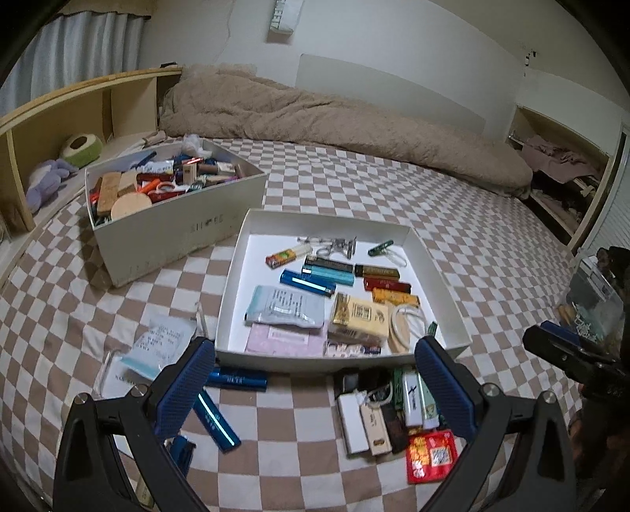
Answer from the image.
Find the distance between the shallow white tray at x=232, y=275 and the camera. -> Depth: 30.2 centimetres.
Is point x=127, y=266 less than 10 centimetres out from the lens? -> No.
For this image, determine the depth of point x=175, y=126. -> It's roughly 71.0 centimetres from the lens.
